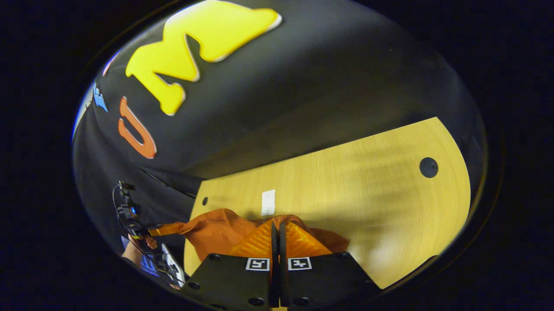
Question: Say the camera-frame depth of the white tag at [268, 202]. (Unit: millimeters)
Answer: 404

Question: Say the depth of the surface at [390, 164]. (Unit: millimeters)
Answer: 257

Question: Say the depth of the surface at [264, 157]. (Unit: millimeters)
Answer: 450

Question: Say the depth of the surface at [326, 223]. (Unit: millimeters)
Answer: 274

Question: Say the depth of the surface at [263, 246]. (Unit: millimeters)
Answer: 83

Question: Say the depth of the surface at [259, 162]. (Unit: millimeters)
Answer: 468

